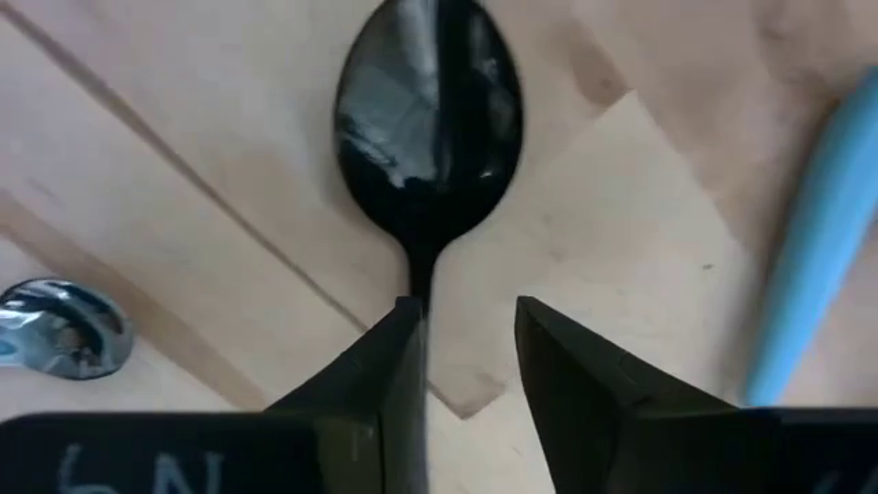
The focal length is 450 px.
Operator: Self-check: in my camera frame, up or down to aim at the light-blue handle?
Robot: Up.
Operator: Operator check: the silver spoon bowl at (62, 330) left or right of TCP?
Robot: Left.
Operator: Left or right of the claw is the dark spoon?
Robot: Left.
Operator: How far across, left or right, is the light-blue handle from the jaws?
Robot: Right by 0.078 m.
